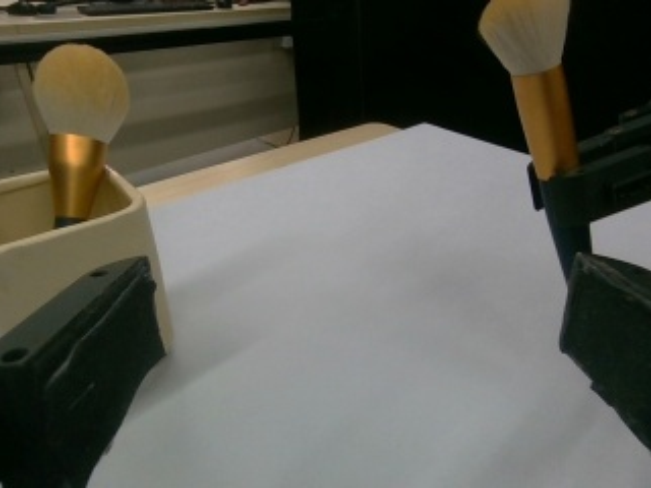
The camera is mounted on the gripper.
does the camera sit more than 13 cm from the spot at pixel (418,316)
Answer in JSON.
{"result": true}

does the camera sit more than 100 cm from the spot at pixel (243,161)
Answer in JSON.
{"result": false}

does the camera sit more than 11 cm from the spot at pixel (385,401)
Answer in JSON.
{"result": true}

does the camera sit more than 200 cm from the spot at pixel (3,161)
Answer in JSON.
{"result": false}

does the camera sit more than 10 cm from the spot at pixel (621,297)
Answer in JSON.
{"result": false}

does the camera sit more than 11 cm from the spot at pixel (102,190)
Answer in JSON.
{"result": true}

